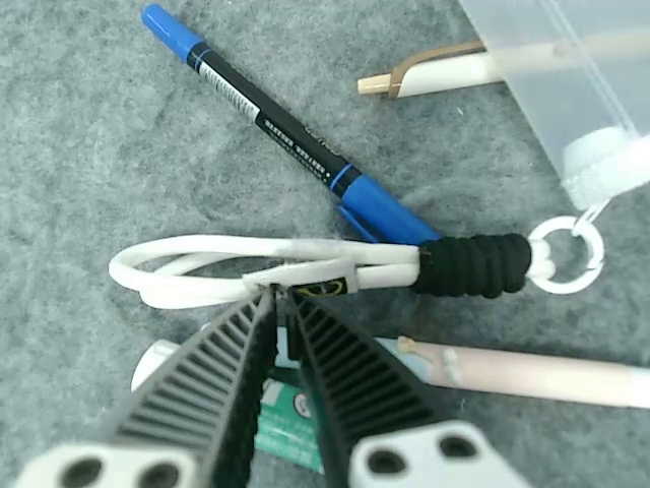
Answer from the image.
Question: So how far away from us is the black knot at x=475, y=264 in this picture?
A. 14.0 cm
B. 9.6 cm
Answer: A.

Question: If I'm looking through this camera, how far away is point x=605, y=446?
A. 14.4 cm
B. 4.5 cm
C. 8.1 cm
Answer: A.

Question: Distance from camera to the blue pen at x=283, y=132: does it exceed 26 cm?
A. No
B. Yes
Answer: A.

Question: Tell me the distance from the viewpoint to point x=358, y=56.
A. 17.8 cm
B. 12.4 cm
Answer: A.

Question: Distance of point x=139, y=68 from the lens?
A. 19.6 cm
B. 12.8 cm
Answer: A.

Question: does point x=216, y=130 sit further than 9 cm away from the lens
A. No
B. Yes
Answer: B.

